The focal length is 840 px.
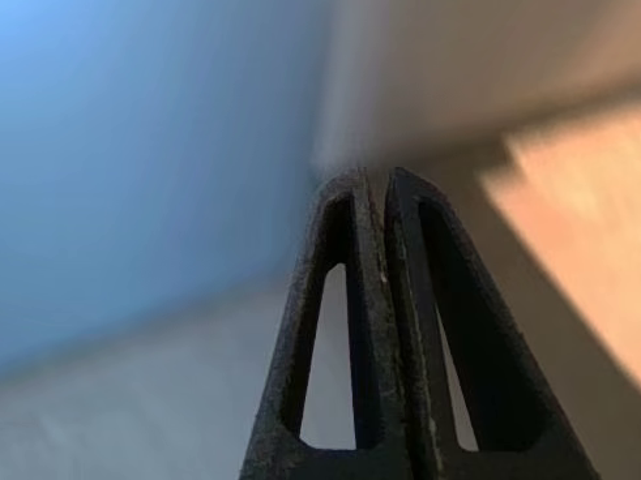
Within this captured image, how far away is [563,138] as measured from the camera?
1404mm

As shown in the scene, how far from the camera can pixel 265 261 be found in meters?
1.099

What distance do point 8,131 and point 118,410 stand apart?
414 mm

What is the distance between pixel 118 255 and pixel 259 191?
6.96 inches

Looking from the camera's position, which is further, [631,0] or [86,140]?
[631,0]

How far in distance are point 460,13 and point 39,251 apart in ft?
1.865

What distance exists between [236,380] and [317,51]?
1.430 feet

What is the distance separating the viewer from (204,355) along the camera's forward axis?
107.7cm

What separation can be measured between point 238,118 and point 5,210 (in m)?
0.248

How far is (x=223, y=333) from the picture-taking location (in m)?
1.098

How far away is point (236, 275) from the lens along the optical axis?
3.579 ft

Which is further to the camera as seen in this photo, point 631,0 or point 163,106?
point 631,0

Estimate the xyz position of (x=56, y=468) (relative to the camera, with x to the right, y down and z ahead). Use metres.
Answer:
(-0.304, 0.264, 0.965)

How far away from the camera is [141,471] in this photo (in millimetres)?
974

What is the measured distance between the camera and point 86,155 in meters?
0.805

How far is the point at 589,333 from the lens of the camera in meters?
1.170

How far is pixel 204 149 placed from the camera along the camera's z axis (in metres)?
0.880

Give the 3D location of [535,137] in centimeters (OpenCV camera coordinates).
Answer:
(35.7, -17.1, 139.9)

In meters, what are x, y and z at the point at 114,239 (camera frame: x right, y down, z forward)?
(-0.227, -0.001, 0.918)

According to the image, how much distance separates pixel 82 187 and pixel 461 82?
21.69 inches
